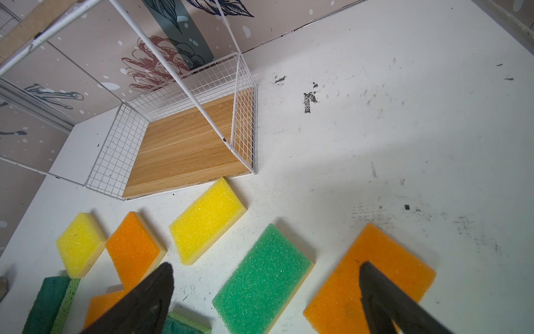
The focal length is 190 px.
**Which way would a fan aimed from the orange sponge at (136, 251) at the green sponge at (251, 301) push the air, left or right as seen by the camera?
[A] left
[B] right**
B

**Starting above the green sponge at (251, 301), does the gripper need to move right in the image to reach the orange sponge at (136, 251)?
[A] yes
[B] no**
B

